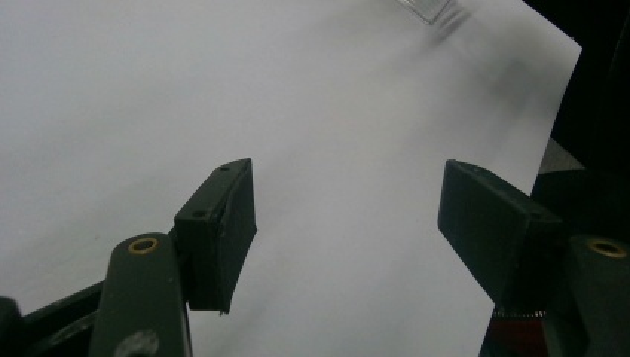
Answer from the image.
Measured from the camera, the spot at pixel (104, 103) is 17.6 centimeters away.
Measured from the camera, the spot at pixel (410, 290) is 18.3 centimeters away.
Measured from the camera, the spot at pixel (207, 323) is 14.2 centimeters away.
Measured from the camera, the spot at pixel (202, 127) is 18.9 centimeters away.
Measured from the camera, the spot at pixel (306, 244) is 17.5 centimeters away.
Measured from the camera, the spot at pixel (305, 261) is 17.0 centimeters away.
